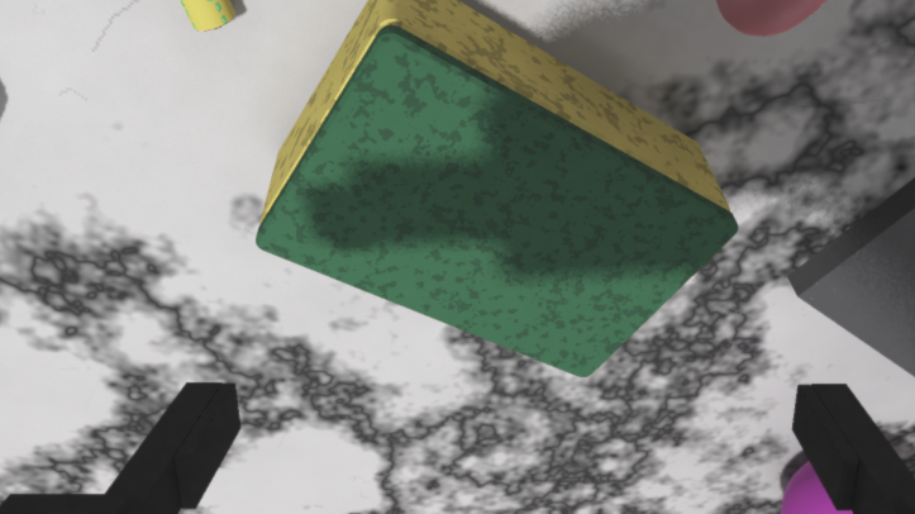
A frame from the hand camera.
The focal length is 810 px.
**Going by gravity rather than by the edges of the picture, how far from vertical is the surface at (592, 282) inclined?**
90°

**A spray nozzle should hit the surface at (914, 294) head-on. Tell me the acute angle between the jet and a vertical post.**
0°

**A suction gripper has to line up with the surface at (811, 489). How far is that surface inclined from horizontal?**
79°

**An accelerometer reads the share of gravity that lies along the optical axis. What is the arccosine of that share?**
41°

